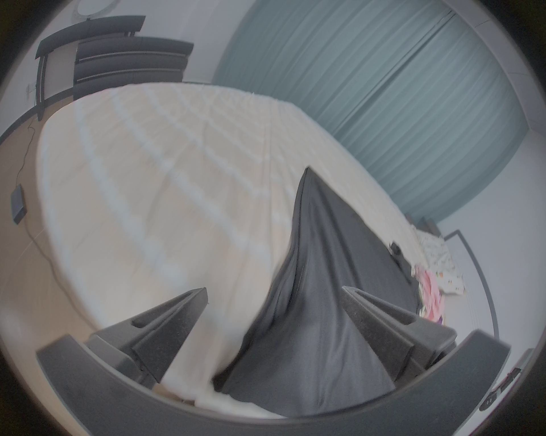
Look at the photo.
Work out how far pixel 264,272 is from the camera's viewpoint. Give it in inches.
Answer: 6.0
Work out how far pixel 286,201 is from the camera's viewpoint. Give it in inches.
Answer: 9.5
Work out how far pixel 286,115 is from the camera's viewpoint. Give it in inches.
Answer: 25.0
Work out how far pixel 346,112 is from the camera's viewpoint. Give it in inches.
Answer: 44.6
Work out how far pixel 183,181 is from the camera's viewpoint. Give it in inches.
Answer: 6.2
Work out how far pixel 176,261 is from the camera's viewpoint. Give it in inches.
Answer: 4.5
